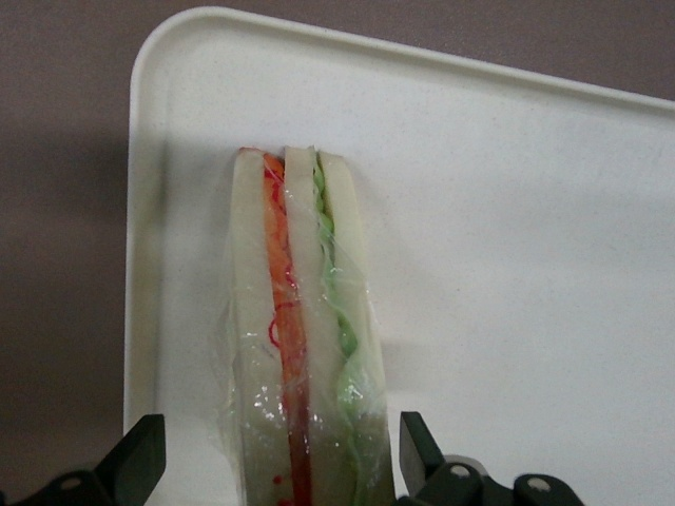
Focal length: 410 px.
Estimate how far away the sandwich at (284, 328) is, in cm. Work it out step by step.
Real span ≈ 4.4 cm
Edge pixels: (233, 332), (370, 323)
Span in pixels = sqrt((370 - 233)^2 + (332 - 323)^2) = 137 px
Depth = focal length * real span / span in pixels = 410 * 4.4 / 137 = 13.2 cm
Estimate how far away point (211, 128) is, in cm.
17.6
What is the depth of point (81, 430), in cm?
21.5
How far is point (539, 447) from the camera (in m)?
0.237
